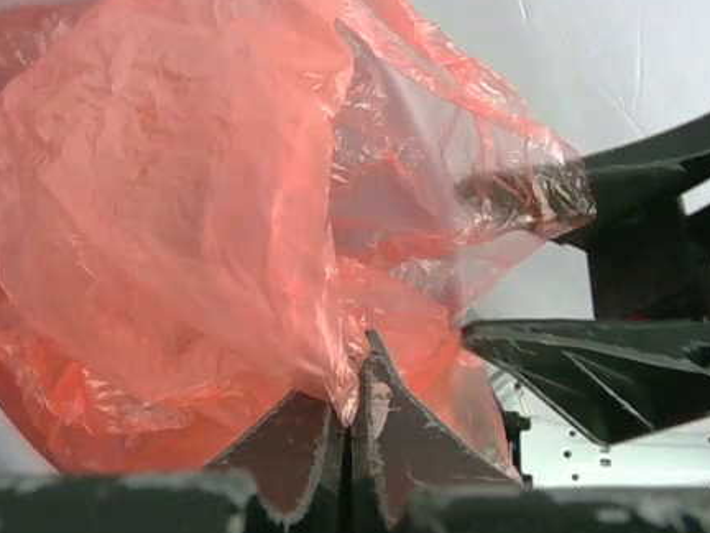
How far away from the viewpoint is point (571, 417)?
268mm

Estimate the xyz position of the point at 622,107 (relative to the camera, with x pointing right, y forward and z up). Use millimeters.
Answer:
(287, 758, 171)

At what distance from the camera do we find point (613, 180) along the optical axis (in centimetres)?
28.1

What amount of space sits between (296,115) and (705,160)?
0.637ft

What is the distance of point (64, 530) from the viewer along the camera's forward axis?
3.2cm

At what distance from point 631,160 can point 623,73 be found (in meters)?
0.529

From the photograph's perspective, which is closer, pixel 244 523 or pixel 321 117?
pixel 244 523

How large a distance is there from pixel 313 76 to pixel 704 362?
0.165 metres

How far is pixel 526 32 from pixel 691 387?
634 mm

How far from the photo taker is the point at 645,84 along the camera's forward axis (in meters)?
0.740

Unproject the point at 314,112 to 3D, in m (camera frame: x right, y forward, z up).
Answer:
(-0.008, 0.139, 0.030)

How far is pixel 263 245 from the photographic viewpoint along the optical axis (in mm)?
127

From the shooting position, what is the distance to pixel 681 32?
2.332ft

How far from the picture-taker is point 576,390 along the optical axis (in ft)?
0.869

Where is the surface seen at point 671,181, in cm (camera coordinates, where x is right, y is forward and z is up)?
(12.5, 27.8, 3.4)

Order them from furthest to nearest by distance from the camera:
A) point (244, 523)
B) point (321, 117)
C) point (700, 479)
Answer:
1. point (700, 479)
2. point (321, 117)
3. point (244, 523)

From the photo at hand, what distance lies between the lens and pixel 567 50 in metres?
0.777

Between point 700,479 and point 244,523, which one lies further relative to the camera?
point 700,479

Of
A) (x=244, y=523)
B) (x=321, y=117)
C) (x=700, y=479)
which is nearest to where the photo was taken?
(x=244, y=523)

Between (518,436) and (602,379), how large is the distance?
1.086ft

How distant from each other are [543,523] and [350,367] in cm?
8.6

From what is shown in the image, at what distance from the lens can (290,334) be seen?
120 millimetres
